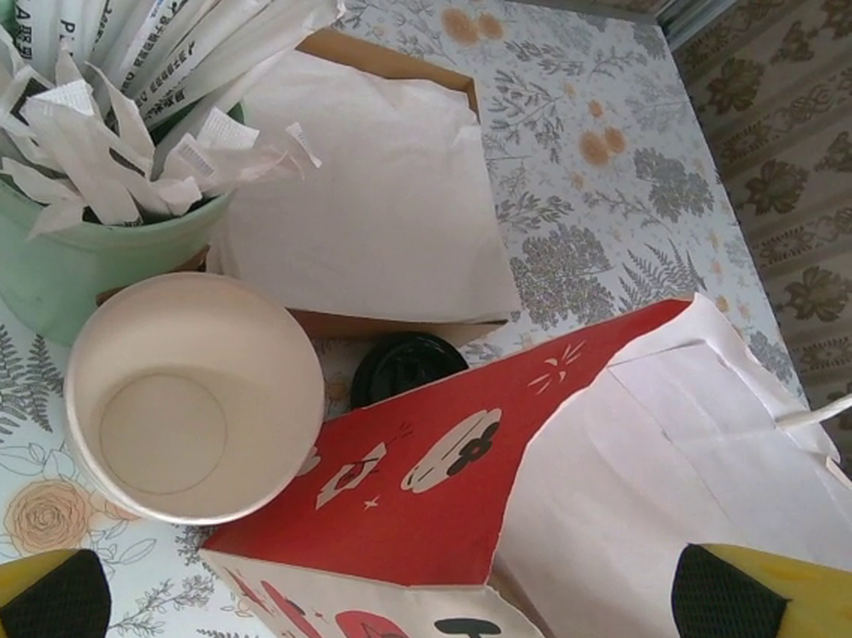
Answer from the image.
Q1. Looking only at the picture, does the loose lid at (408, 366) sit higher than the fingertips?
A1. yes

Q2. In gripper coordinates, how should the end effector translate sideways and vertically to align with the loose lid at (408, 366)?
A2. 1.7 centimetres to the right; 10.3 centimetres down

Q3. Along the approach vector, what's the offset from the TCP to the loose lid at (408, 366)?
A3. about 28.1 centimetres

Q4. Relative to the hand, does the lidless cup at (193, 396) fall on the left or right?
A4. left

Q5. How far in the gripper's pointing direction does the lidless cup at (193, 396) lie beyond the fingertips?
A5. about 19.6 centimetres

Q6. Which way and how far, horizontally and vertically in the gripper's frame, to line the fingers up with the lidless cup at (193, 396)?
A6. 9.9 centimetres to the left; 7.8 centimetres down

